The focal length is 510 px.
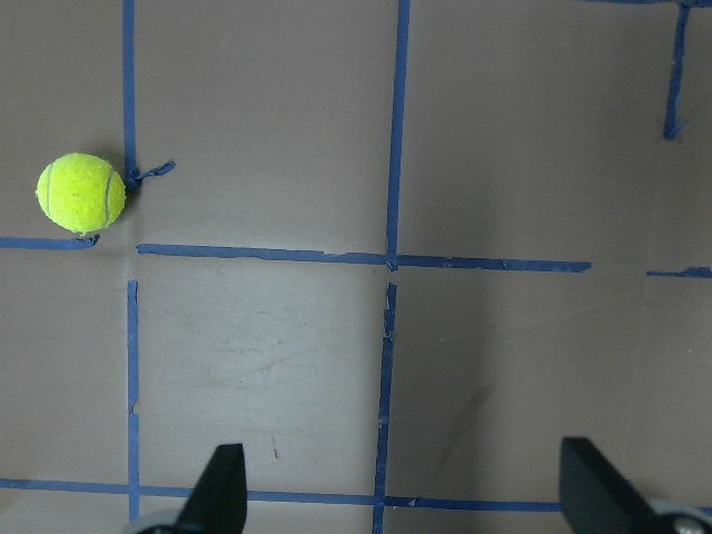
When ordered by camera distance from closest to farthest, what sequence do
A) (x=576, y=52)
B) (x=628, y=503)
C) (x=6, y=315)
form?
(x=628, y=503) < (x=576, y=52) < (x=6, y=315)

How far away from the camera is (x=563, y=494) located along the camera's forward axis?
14.4cm

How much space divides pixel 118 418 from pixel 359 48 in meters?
0.41

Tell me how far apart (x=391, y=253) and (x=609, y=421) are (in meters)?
0.27

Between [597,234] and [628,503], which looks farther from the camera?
[597,234]

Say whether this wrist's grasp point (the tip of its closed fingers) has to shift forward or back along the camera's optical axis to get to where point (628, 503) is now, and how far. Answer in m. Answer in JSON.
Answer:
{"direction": "back", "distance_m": 0.049}

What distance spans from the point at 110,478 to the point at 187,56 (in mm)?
408

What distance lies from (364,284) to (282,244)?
3.33 inches

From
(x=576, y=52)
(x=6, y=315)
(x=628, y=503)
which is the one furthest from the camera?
(x=6, y=315)

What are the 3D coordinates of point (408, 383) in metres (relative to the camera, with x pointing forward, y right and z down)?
(0.491, 0.046, 0.112)

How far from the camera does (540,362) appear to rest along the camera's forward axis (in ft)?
1.60

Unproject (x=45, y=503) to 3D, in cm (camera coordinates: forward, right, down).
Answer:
(50.7, -31.3, 23.5)

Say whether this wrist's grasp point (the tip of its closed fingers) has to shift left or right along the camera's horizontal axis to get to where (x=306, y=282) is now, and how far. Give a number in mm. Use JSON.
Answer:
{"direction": "left", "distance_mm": 62}

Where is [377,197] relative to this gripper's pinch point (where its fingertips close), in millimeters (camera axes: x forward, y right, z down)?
(308, 3, -121)

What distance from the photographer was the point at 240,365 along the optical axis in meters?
0.49

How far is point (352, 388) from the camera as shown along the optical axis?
1.613ft

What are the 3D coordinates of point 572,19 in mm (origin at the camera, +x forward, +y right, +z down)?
(448, 185, -216)

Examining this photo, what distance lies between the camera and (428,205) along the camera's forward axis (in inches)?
18.48

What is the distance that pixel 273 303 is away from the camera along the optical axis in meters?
0.48

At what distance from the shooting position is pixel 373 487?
0.51 meters

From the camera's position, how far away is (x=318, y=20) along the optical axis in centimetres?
44.8

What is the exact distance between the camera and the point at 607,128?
461 millimetres

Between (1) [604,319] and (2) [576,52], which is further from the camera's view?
(1) [604,319]

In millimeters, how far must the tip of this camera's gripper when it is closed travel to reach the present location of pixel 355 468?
370

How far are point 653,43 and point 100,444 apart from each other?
632 mm

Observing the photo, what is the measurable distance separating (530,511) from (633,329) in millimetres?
205
